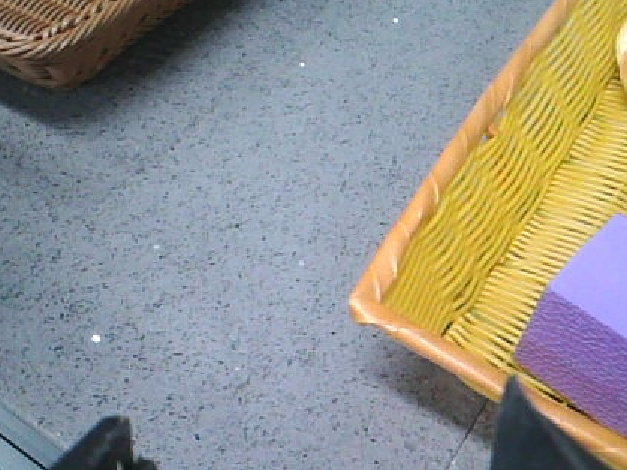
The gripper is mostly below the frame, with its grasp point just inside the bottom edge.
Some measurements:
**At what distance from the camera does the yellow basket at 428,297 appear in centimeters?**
about 34.5 cm

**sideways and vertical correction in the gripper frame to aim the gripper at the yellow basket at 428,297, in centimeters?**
right 5.4 cm, down 6.5 cm

